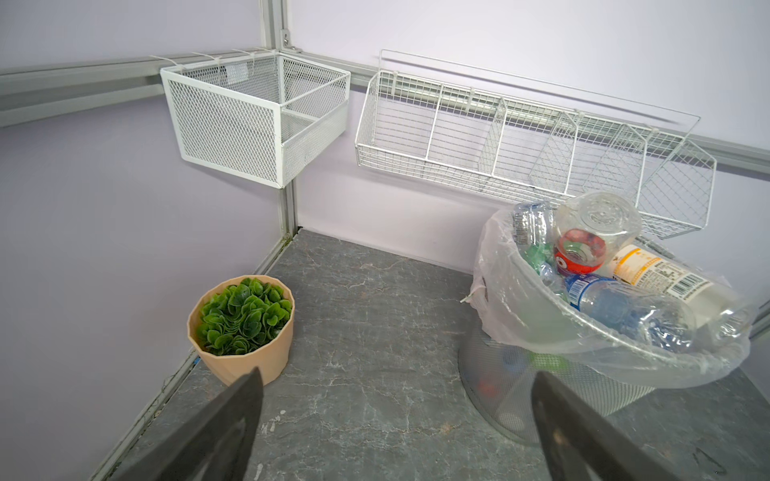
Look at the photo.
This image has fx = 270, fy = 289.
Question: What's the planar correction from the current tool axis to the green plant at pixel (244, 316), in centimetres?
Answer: left 20.3 / down 18.0

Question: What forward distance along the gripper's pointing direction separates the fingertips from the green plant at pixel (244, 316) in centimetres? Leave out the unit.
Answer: 23.9

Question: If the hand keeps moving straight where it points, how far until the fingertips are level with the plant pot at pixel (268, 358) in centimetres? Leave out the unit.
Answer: 21.0

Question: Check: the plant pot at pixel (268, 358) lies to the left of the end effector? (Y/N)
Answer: Y

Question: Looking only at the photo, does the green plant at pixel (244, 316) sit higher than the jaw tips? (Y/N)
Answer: Y

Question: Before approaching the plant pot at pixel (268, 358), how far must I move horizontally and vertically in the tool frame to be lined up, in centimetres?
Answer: left 16.7 / down 22.6

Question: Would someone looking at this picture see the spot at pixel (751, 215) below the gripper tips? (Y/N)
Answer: N

